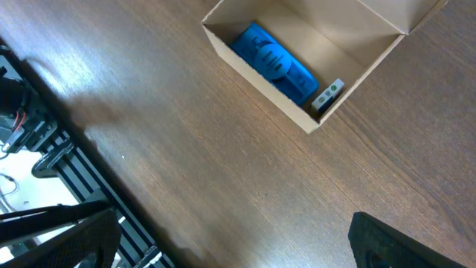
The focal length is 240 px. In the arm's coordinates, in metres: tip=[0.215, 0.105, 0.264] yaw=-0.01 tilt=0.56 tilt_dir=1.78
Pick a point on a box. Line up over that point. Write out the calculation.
Box: at (339, 34)
Spot straight below the gripper: (260, 177)
Error right in the picture ≈ 0.116 m
Error up in the picture ≈ 0.205 m
Picture right, in the arm's axes = (cos(yaw), sin(yaw)) = (cos(-0.01), sin(-0.01)) = (1.000, -0.010)
Picture up, in the arm's axes = (-sin(yaw), cos(yaw)) = (0.010, 1.000)
Move = error right × picture right + error up × picture up = 0.116 × (1.000, -0.010) + 0.205 × (0.010, 1.000) = (0.118, 0.204) m
New position = tip + move = (0.215, 0.105) + (0.118, 0.204) = (0.333, 0.309) m
Distance to move = √(0.118² + 0.204²) = 0.236 m
Lined up before moving (within 0.02 m)? 0.236 ≥ 0.02, so no
